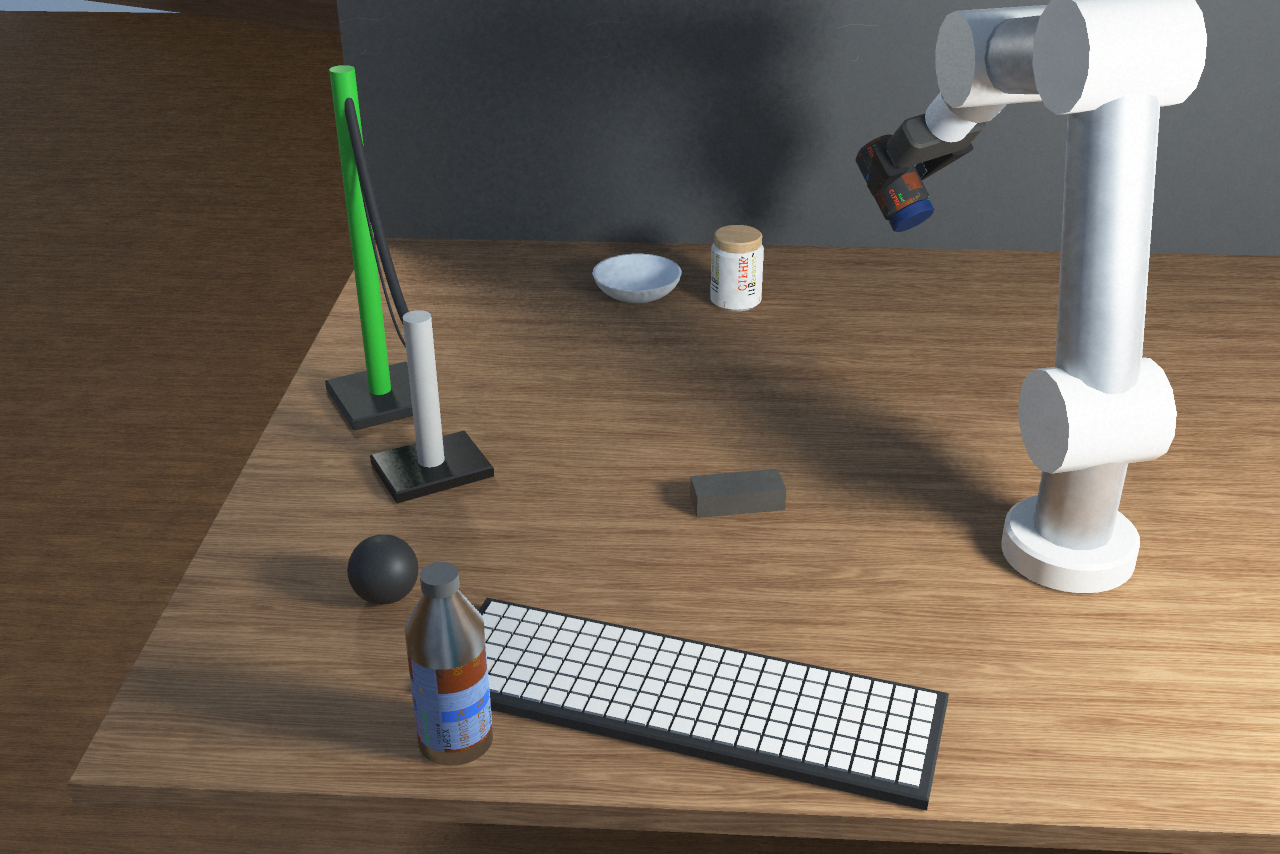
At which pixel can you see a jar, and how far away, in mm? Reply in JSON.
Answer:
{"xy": [737, 268], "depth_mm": 1796}

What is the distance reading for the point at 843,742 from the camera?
1.13m

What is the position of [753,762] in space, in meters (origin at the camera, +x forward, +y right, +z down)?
(1.116, 0.093, 0.274)

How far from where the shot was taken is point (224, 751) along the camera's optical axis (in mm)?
1144

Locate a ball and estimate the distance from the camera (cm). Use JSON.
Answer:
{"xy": [382, 569], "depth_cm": 126.8}

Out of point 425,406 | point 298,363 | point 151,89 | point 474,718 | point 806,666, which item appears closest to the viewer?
point 474,718

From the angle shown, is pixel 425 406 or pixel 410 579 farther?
pixel 425 406

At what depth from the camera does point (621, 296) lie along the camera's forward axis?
71.87 inches

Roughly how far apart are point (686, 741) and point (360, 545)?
0.37 m

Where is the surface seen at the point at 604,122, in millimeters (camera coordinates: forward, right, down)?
(1937, -50, -431)

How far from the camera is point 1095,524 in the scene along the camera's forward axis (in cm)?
130.4

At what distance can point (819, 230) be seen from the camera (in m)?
2.00

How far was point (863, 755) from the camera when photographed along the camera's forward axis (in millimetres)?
1114

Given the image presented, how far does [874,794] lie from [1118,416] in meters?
0.41

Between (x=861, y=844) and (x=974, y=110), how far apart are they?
3.452 ft

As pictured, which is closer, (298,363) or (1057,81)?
(1057,81)

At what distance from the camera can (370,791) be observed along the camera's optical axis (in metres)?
1.10

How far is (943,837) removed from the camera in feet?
3.57

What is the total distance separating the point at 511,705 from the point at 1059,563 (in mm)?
539
